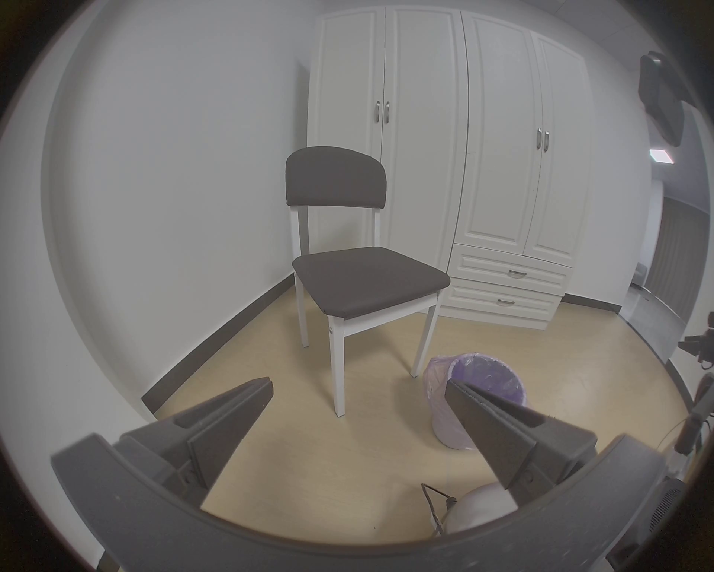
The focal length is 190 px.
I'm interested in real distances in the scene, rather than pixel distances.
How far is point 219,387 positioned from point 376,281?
71.6 cm

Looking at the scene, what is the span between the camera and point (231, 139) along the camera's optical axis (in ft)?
2.076

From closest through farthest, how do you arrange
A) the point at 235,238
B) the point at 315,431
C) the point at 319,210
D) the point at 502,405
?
the point at 502,405, the point at 315,431, the point at 235,238, the point at 319,210

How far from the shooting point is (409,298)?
0.440 meters

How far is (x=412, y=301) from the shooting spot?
0.489 meters

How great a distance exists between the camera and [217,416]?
0.052 meters

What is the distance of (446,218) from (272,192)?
3.167 feet

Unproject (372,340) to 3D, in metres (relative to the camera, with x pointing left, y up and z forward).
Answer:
(-0.078, -0.258, 0.910)

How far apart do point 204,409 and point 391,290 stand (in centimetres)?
40.6

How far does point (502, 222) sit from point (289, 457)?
1274 mm

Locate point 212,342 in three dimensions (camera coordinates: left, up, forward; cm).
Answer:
(64.9, -24.9, 72.9)

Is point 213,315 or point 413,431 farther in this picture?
point 213,315

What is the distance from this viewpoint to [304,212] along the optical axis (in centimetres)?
119.9

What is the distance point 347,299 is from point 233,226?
0.751 m

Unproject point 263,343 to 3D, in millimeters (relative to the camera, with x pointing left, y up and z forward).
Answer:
(439, -270, 841)

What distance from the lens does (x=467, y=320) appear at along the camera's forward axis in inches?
42.11

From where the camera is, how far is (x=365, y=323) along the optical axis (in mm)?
423

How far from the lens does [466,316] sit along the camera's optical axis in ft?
3.485

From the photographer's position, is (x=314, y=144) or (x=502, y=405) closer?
(x=502, y=405)

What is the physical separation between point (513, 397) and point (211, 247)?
46.52 inches

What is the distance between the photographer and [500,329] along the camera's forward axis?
3.205 feet

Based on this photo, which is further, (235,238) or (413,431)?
(235,238)

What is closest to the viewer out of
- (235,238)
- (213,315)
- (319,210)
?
(213,315)
